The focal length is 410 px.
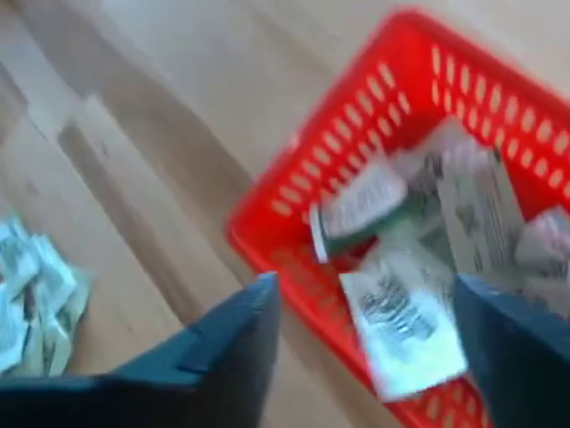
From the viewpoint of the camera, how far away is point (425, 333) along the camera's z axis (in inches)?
6.12

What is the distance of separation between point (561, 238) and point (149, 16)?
0.29 m

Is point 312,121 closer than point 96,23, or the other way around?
point 312,121

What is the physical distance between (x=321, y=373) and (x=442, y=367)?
7.4cm

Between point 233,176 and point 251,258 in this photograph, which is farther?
point 233,176

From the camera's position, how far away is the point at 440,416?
0.14 m

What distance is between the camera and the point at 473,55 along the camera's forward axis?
13.5cm

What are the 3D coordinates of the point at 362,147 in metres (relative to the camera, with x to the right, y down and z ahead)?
(0.036, -0.030, 0.184)

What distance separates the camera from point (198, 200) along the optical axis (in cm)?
25.2

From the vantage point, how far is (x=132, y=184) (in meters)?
0.28

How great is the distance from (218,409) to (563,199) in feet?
0.53

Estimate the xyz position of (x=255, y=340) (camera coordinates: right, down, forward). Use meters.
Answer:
(-0.006, 0.025, 0.081)

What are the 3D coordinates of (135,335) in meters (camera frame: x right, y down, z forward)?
(-0.091, 0.075, 0.259)

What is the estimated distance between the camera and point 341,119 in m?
0.17

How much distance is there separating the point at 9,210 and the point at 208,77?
0.19 m

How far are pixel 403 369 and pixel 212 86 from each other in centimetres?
19.9

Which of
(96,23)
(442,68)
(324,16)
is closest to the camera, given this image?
(442,68)

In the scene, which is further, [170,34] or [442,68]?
[170,34]

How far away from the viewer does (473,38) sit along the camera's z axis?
0.19 m

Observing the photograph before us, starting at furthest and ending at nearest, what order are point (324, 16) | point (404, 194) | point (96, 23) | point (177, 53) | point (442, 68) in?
point (96, 23) > point (177, 53) > point (324, 16) > point (404, 194) > point (442, 68)

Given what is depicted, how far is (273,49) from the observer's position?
0.797ft

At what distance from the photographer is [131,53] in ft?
0.96

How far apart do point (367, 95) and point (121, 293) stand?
0.20 m
